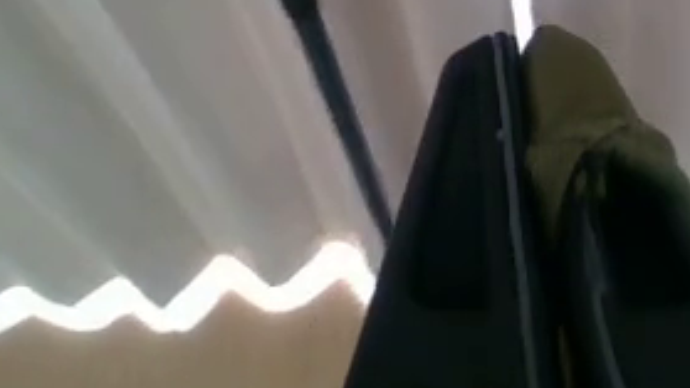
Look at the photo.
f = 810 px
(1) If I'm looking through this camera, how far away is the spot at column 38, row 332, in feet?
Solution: 5
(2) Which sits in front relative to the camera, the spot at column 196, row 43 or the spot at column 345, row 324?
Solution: spot at column 196, row 43
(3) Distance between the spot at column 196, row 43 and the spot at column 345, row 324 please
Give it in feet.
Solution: 2
